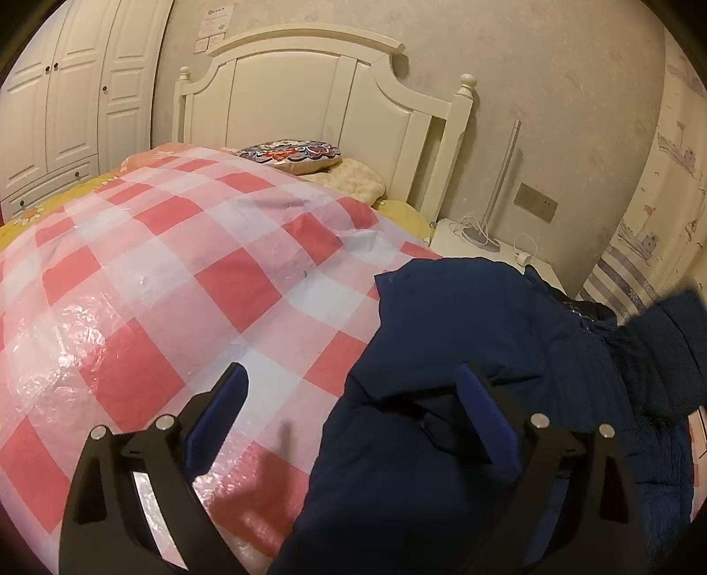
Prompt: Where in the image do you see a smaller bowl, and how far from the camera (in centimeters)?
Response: I can't answer that: there isn't a smaller bowl in the photo.

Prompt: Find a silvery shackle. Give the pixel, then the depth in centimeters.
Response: There isn't a silvery shackle in this view.

